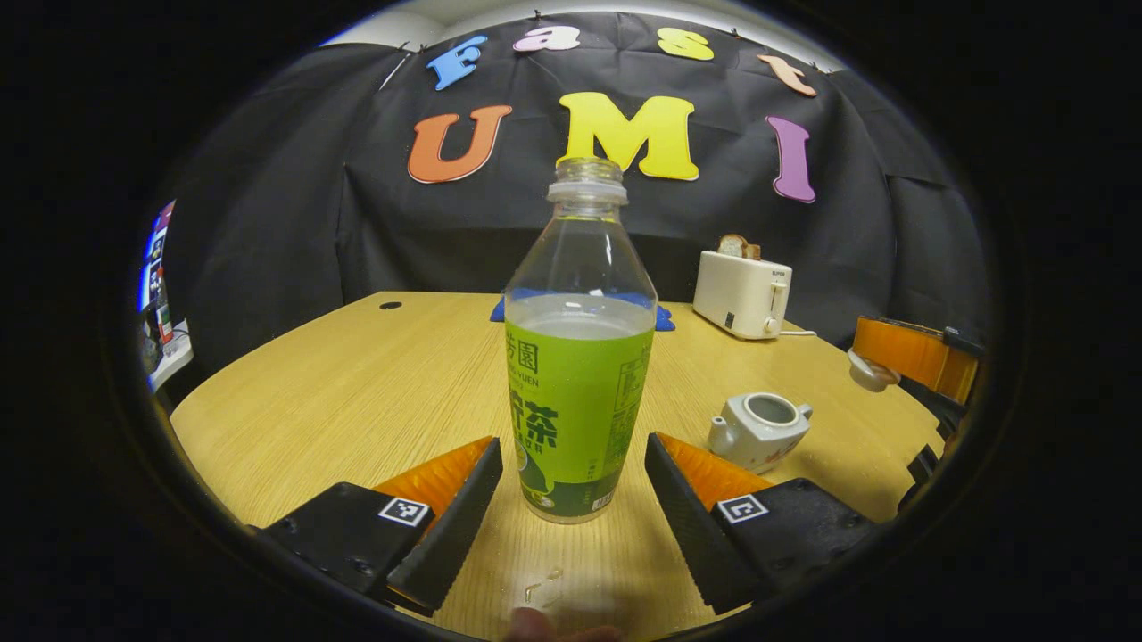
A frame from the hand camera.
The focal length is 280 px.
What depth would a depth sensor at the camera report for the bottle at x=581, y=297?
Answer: approx. 9.0 cm
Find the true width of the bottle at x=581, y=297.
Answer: approx. 5.3 cm
